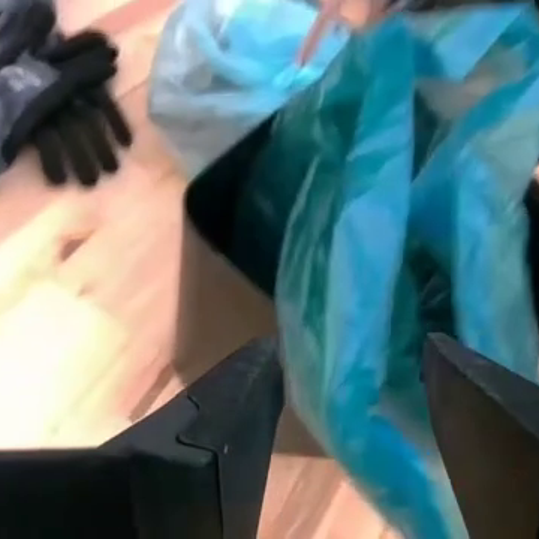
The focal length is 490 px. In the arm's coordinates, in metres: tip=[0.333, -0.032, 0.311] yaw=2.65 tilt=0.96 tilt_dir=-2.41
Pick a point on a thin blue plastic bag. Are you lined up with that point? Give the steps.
Thin blue plastic bag: at (391, 172)
Going straight down, the gripper lands at: (142, 496)
Gap right in the image ≈ 0.030 m
Gap up in the image ≈ 0.081 m
Image right, in the arm's axes = (cos(yaw), sin(yaw)) = (cos(2.65), sin(2.65)) = (-0.882, 0.472)
Image up, in the arm's axes = (-sin(yaw), cos(yaw)) = (-0.472, -0.882)
Move = gap right × image right + gap up × image up = 0.030 × (-0.882, 0.472) + 0.081 × (-0.472, -0.882) = (-0.065, -0.057) m
Target = tip + move = (0.333, -0.032) + (-0.065, -0.057) = (0.268, -0.089) m
Distance to move = √((-0.065)² + (-0.057)²) = 0.086 m
Lined up (within 0.02 m)? 0.086 ≥ 0.02, so no
